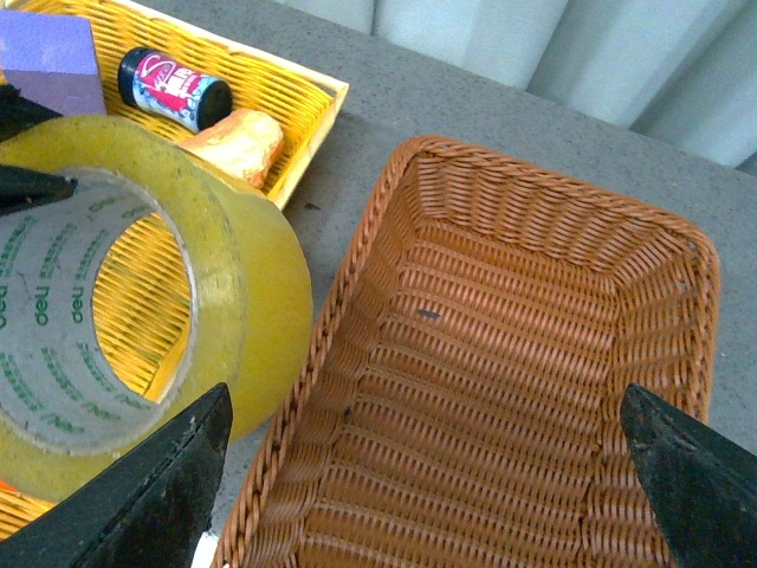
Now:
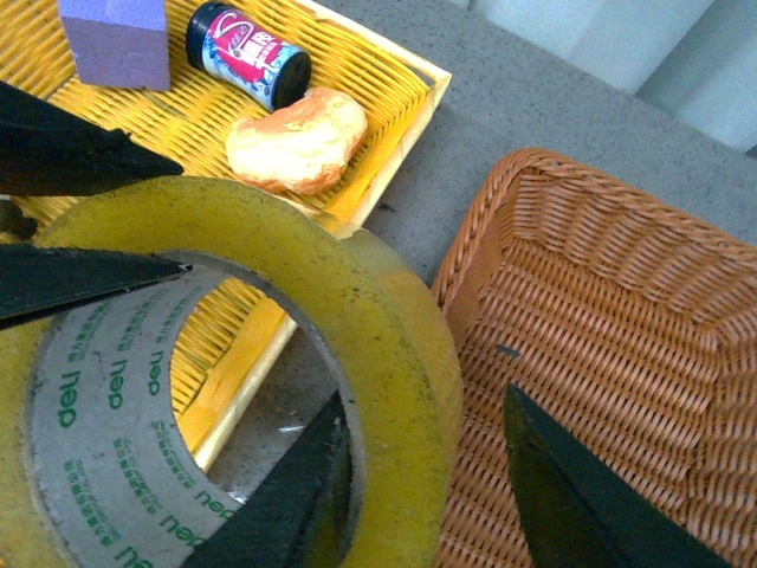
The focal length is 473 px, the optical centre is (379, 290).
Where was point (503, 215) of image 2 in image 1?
[408, 197]
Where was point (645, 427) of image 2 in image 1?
[558, 367]
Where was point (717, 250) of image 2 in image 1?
[592, 201]
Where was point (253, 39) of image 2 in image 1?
[176, 74]
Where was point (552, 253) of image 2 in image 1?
[461, 227]
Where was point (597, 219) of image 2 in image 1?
[492, 190]
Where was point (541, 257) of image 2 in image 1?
[451, 231]
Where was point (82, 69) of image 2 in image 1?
hidden
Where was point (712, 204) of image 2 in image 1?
[602, 172]
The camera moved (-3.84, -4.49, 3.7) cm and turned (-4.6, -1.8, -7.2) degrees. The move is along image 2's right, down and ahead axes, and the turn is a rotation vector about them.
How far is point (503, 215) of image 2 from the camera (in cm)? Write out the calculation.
Same point in image 1: (408, 197)
Lens distortion: small
Without the rotation = (408, 197) rotated by (4.6, 1.8, 7.2) degrees = (438, 162)
Parallax in x = 438 − 503 = -65 px
Pixels from centre = 438 − 379 = 59 px
Depth = (focal length × move right − pixels from centre × move ahead) / parallax = (473 × (-3.84) − 59 × 3.7) / (-65) = (-1816.32 − 218.3) / (-65) = -2034.62 / (-65) = 31.3 cm
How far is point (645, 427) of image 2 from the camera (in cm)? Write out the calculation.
Same point in image 1: (558, 367)
Lens distortion: small
Without the rotation = (558, 367) rotated by (4.6, 1.8, 7.2) degrees = (564, 352)
Parallax in x = 564 − 645 = -81 px
Pixels from centre = 564 − 379 = 185 px
Depth = (focal length × move right − pixels from centre × move ahead) / parallax = (473 × (-3.84) − 185 × 3.7) / (-81) = (-1816.32 − 684.5) / (-81) = -2500.82 / (-81) = 30.9 cm
